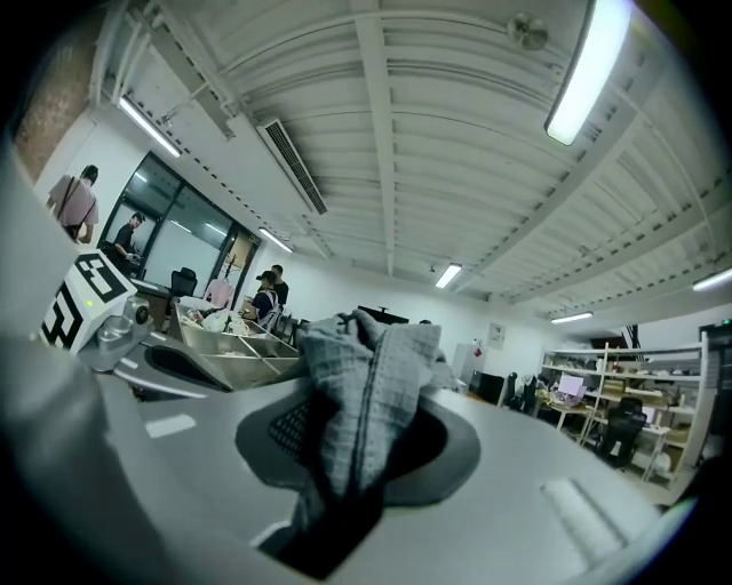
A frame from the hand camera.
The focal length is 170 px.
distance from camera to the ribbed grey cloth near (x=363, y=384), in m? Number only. 0.069
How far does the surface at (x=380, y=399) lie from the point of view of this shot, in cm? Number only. 6.6
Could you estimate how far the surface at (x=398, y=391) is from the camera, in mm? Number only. 68
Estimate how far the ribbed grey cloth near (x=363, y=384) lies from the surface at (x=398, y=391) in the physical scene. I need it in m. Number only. 0.016
